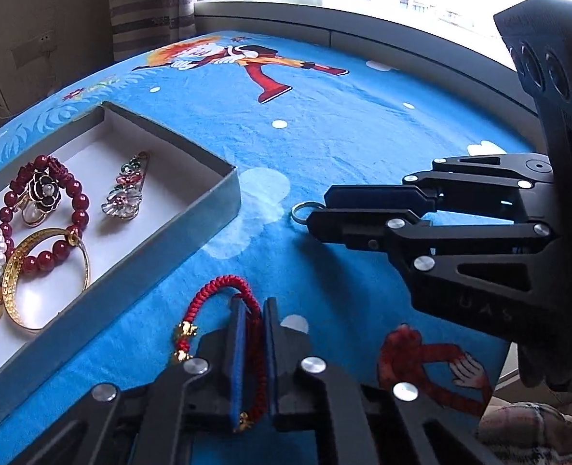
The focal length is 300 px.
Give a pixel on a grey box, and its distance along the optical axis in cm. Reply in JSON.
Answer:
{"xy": [140, 266], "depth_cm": 11.7}

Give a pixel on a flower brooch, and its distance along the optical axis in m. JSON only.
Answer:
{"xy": [126, 194], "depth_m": 0.154}

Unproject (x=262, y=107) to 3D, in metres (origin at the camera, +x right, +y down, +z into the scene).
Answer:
(-0.020, -0.113, 0.252)

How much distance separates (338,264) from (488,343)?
9.3cm

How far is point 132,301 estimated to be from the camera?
124mm

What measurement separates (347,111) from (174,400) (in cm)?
26.0

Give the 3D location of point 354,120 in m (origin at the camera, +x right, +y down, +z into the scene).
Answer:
(0.061, -0.097, 0.242)

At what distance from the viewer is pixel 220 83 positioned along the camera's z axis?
290 mm

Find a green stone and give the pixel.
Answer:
[302, 211]

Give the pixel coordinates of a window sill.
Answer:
(280, 6)

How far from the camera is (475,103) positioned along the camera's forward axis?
1.014 ft

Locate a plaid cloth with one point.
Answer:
(545, 450)

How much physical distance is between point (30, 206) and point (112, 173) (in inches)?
2.66

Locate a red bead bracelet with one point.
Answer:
(78,207)

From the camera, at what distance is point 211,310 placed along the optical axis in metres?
0.128

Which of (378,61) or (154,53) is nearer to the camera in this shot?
(378,61)

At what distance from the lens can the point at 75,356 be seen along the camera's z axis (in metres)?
0.105

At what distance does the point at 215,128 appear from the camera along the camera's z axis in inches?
8.89

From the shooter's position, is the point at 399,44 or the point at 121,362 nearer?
the point at 121,362

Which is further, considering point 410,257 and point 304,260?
point 304,260

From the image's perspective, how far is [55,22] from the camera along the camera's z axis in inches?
23.52

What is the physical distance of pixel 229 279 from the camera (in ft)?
0.444

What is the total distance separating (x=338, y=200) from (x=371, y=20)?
0.359m
